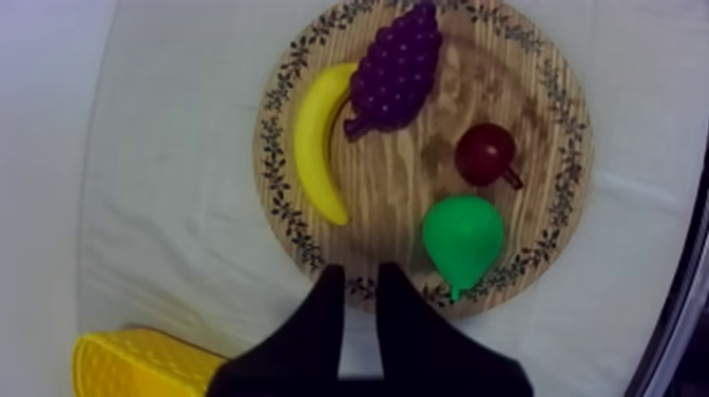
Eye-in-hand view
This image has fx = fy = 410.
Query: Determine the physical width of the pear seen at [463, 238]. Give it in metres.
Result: 0.070 m
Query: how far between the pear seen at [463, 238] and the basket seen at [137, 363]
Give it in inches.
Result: 13.6 in
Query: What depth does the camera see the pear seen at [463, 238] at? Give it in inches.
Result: 13.1 in
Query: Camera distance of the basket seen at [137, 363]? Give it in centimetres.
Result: 35.6 cm
